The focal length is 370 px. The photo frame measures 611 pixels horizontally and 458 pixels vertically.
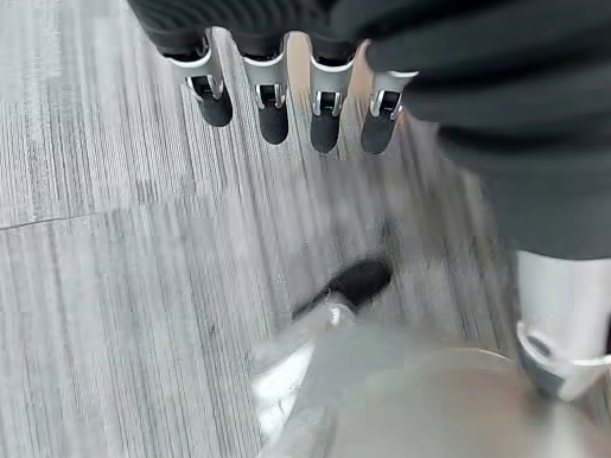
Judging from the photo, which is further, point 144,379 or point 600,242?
point 144,379

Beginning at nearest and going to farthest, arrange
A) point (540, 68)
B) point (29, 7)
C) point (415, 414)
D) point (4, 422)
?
point (540, 68) → point (415, 414) → point (4, 422) → point (29, 7)

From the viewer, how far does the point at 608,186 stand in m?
0.058

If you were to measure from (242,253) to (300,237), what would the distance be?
100 mm

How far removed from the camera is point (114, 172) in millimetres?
624

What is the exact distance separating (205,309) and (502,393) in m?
0.527

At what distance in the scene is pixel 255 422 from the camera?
1.883 feet

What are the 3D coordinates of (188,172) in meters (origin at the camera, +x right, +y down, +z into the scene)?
(-0.199, -0.096, 0.625)

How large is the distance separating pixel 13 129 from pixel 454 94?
790mm

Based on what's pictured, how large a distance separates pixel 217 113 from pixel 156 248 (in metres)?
0.488

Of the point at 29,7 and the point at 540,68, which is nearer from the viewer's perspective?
the point at 540,68

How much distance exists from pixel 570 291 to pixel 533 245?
0.038 feet

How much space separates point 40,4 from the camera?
65.8 cm

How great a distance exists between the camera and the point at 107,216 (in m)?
0.615

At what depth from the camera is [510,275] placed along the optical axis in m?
0.597

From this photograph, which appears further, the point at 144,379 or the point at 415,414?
the point at 144,379

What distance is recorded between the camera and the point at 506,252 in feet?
1.972

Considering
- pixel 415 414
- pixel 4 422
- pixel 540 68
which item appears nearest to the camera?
pixel 540 68

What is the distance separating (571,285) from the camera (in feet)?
0.237

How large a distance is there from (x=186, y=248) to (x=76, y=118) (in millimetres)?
297

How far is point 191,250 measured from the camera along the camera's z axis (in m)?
0.610

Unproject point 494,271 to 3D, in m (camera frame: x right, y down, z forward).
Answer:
(0.299, 0.067, 0.597)

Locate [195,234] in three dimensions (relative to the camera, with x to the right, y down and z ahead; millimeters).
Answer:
(-185, 9, 614)
